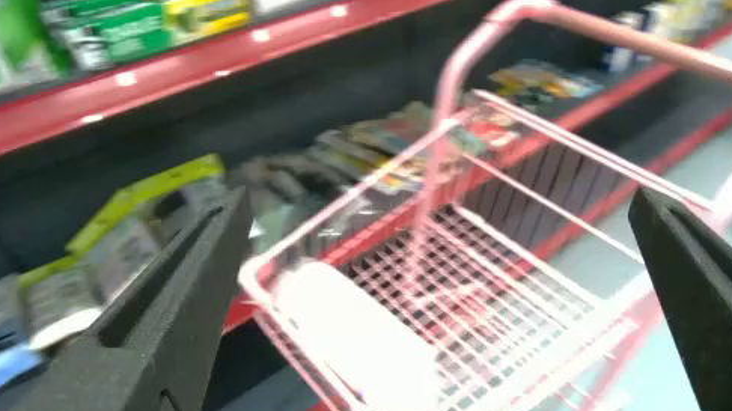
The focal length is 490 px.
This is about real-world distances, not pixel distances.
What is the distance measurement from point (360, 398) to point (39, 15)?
0.500 metres

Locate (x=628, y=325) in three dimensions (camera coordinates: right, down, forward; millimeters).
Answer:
(323, 149, 583)

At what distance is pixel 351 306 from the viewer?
521 mm

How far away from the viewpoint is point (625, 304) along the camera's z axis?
0.519m

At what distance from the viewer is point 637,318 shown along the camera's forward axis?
24.54 inches

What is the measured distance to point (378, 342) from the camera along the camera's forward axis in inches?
19.24

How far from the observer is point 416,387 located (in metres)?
0.481

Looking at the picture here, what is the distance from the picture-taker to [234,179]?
93.8 centimetres

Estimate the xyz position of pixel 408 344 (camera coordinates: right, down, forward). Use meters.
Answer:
(0.043, 0.141, 0.493)

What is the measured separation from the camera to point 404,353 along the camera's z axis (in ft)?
1.589

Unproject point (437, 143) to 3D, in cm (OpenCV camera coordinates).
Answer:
(11.1, -9.4, 76.6)

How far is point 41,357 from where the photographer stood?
0.777 m

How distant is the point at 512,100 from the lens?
1164 mm
